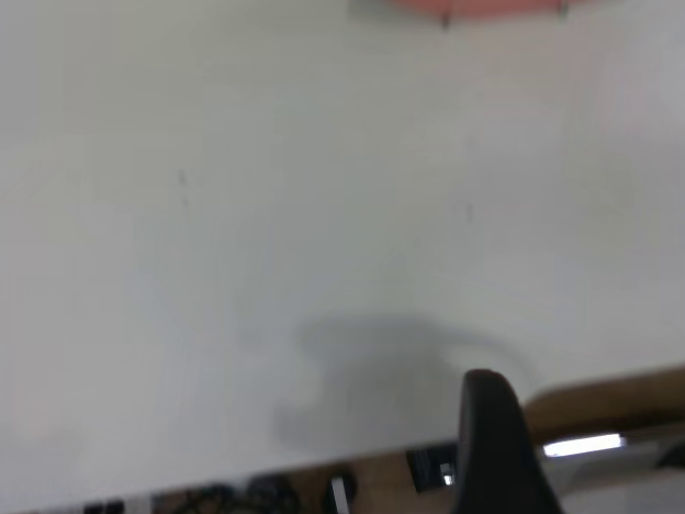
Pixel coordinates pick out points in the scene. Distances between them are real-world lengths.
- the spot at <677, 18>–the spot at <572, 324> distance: 23.3 cm.
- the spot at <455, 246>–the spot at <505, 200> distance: 4.9 cm.
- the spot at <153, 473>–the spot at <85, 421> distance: 6.5 cm.
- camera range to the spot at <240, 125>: 51.0 cm.
